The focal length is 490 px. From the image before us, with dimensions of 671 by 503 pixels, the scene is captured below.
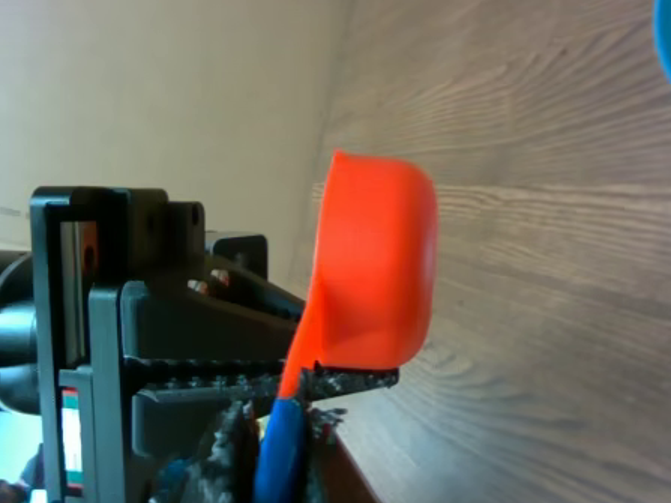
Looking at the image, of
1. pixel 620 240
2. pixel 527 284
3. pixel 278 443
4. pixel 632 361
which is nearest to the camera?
pixel 278 443

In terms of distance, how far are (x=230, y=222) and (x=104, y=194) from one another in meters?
0.74

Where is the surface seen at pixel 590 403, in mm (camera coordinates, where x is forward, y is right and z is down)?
(348, 171, 103)

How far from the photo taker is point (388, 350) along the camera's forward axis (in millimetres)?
126

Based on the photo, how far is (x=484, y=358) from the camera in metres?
0.44

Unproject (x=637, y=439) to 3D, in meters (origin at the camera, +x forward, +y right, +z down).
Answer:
(0.316, 0.183, 0.115)

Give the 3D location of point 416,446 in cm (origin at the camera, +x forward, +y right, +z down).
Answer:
(50.1, 8.0, 19.7)

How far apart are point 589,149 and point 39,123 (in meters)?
0.72

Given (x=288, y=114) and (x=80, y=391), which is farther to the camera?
(x=288, y=114)

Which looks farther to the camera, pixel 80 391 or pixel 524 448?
pixel 524 448

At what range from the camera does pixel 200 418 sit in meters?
0.13

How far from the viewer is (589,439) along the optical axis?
0.34 m

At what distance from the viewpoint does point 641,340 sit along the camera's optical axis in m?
0.33

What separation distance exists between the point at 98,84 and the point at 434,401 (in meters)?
0.66

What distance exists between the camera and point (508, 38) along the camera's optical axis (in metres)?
0.50

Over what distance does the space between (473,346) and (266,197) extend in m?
0.53

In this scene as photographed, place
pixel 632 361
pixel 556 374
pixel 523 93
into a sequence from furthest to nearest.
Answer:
pixel 523 93
pixel 556 374
pixel 632 361

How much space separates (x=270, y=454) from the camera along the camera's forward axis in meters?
0.07

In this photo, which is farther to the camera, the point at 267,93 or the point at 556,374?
the point at 267,93

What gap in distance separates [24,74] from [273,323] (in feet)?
2.49

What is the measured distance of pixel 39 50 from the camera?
0.68 metres

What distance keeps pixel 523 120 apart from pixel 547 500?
1.018ft

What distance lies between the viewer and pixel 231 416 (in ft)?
0.28
